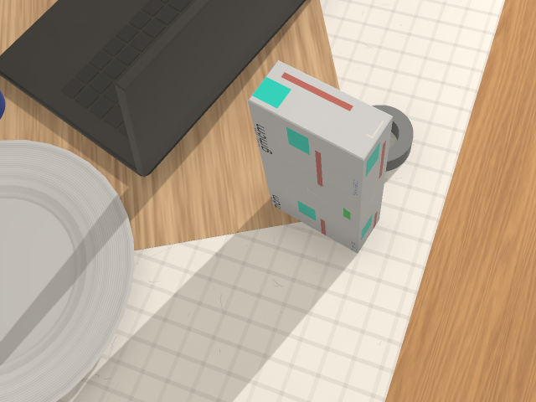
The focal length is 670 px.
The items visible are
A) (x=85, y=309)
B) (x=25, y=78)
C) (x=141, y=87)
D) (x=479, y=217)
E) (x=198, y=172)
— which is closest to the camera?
(x=141, y=87)

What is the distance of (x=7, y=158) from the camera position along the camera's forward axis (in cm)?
60.7

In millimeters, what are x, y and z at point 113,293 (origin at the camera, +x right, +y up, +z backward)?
(-126, -75, -544)

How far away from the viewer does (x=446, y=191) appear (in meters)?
0.566

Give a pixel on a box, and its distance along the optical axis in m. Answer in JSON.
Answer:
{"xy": [322, 153], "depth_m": 0.425}

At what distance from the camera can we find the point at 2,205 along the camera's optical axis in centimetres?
59.8

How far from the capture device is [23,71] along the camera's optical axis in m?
0.646

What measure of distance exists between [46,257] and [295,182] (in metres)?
0.231

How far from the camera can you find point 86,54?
64.7cm

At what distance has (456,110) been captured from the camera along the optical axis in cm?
59.5

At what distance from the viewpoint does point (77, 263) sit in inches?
22.31

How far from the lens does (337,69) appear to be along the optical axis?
625mm

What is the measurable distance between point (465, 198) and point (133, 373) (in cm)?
89.5

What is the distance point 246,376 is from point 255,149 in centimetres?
19.9

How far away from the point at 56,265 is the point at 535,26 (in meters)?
1.201

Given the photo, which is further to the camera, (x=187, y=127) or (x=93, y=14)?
(x=93, y=14)

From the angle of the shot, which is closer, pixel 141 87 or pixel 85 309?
pixel 141 87

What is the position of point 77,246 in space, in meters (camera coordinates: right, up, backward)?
(-0.163, -0.039, -0.572)
